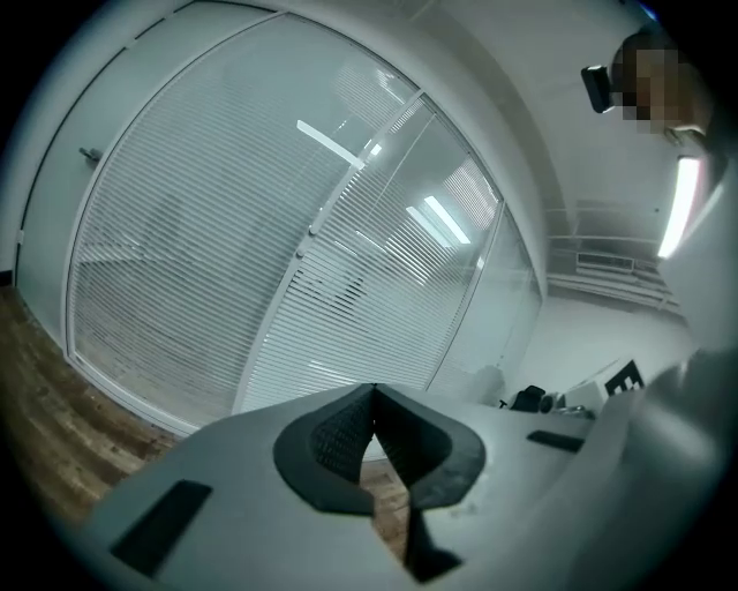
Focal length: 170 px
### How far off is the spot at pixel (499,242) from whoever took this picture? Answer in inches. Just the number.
55.0

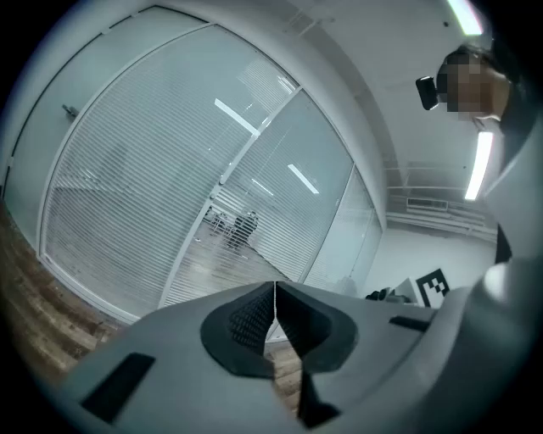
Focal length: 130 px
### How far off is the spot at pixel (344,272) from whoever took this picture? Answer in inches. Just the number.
71.3

